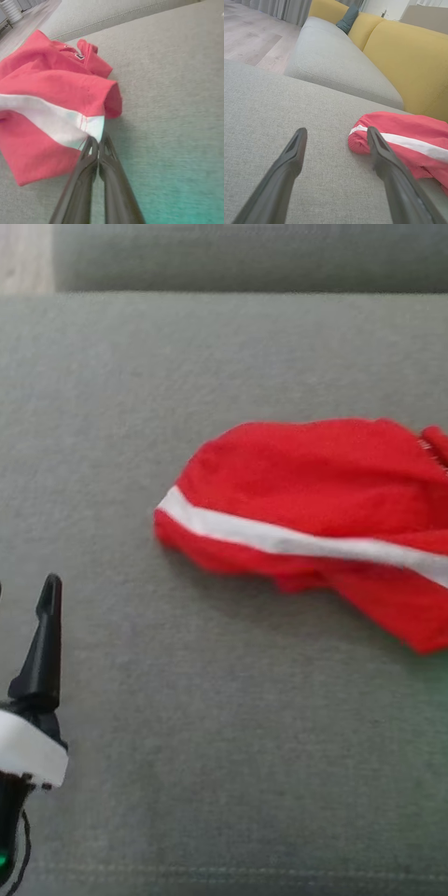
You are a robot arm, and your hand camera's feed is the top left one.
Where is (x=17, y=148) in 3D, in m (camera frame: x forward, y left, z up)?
(0.116, 0.077, -0.029)

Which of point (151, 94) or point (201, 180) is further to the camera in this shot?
point (151, 94)

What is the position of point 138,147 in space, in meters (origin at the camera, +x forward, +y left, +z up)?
(0.129, -0.022, -0.030)

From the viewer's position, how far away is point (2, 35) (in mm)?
2580

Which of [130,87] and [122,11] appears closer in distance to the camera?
[130,87]

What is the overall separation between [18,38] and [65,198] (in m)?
2.622

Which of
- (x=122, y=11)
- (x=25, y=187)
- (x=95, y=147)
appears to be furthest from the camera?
(x=122, y=11)

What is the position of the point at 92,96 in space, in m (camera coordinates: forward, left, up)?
(0.093, 0.012, 0.009)

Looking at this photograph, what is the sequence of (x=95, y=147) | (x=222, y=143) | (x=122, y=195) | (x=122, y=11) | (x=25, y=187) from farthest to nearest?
(x=122, y=11)
(x=25, y=187)
(x=222, y=143)
(x=95, y=147)
(x=122, y=195)

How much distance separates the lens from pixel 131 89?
6.76 inches

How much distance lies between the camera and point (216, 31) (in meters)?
0.197

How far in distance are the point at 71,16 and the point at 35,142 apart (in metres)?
0.555

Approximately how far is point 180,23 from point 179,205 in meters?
0.241

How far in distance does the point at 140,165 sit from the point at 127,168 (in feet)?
0.036

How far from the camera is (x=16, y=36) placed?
85.99 inches

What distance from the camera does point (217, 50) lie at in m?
0.173

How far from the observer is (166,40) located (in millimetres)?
214

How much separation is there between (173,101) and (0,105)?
150 mm

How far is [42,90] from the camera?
0.107 m

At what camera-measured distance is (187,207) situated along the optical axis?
0.098 meters

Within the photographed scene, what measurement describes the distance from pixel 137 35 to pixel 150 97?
0.141m

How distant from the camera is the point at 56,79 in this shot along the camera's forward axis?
0.106 m

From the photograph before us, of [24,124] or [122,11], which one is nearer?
[24,124]
